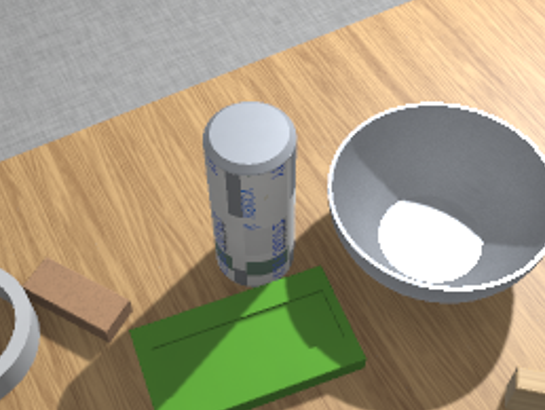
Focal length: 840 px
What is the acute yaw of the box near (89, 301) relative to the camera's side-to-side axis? ~29 degrees
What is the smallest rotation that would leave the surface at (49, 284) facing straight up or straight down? ~0 degrees
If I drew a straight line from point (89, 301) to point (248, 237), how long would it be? ~12 centimeters
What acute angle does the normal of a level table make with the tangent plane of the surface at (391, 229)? ~89 degrees
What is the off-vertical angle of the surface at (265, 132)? ~90 degrees
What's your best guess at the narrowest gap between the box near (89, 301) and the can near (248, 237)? ~6 centimeters
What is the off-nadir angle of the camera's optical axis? ~34 degrees
